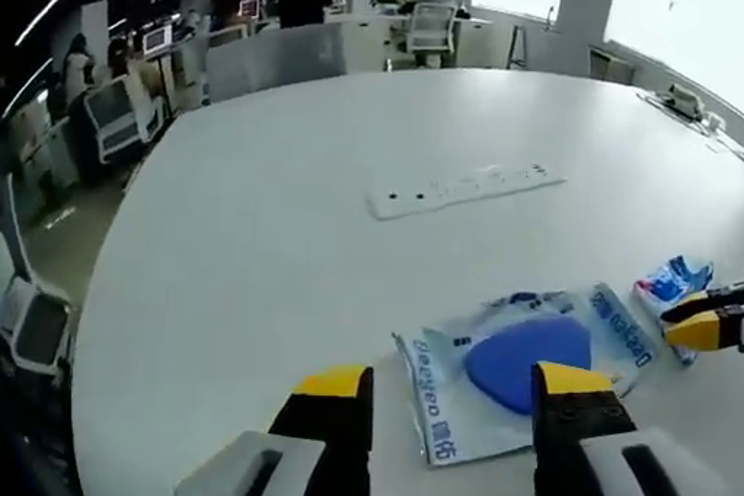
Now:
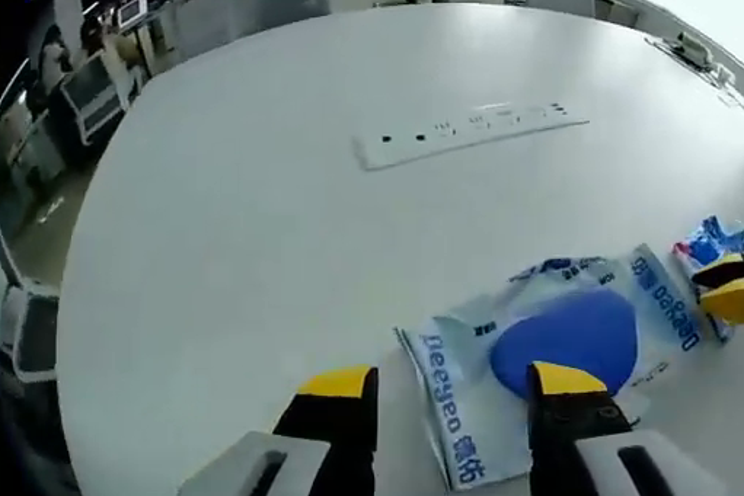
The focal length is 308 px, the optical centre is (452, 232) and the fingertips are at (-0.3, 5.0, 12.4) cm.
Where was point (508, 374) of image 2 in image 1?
[480, 377]
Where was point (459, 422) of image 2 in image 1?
[438, 409]
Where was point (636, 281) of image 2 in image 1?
[594, 311]
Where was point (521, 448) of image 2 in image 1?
[497, 438]
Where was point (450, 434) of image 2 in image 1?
[430, 417]
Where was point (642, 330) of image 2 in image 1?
[596, 350]
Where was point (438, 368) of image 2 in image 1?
[423, 366]
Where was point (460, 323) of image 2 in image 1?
[442, 335]
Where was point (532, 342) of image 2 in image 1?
[498, 354]
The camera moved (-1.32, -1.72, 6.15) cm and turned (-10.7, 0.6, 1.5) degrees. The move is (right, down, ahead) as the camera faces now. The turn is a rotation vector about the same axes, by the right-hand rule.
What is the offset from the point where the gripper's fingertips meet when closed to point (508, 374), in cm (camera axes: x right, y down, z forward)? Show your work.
Match in image 1: (480, 377)
Lens distortion: small
Corrected for the turn = (480, 377) rotated by (10.7, -0.6, -1.5) degrees = (478, 311)
Parallax in y = 311 − 374 = -63 px
Pixels from centre = 311 − 232 = 79 px
Depth = (focal length × move down − pixels from centre × move ahead) / parallax = (308 × (-1.72) − 79 × 6.15) / (-63) = (-529.76 − 485.85) / (-63) = -1015.61 / (-63) = 16.1 cm
Right of the camera ≈ 3.2 cm
Down from the camera ≈ 8.1 cm
From the fingertips = (right, down, depth) − fingertips = (3.2, 8.1, 16.1) − (-0.3, 5.0, 12.4) = (3.5, 3.1, 3.7) cm
Between the fingers? no
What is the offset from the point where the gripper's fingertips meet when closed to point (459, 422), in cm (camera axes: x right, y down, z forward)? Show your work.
Match in image 1: (438, 409)
Lens distortion: significant, but it mostly cancels in the depth
Corrected for the turn = (438, 409) rotated by (10.7, -0.6, -1.5) degrees = (440, 340)
Parallax in y = 340 − 422 = -82 px
Pixels from centre = 340 − 232 = 108 px
Depth = (focal length × move down − pixels from centre × move ahead) / parallax = (308 × (-1.72) − 108 × 6.15) / (-82) = (-529.76 − 664.2) / (-82) = -1193.96 / (-82) = 14.6 cm
Right of the camera ≈ 0.4 cm
Down from the camera ≈ 10.4 cm
From the fingertips = (right, down, depth) − fingertips = (0.4, 10.4, 14.6) − (-0.3, 5.0, 12.4) = (0.7, 5.4, 2.2) cm
Between the fingers? no
